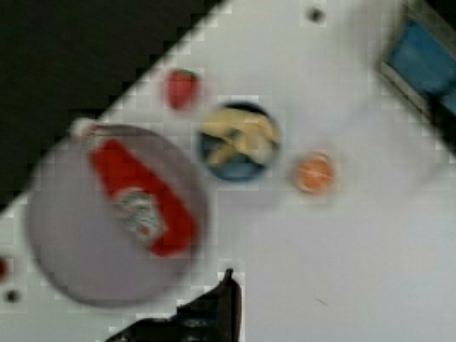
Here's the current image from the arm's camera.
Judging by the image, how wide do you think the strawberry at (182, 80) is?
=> about 3.9 cm
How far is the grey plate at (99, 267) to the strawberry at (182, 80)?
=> about 25.7 cm
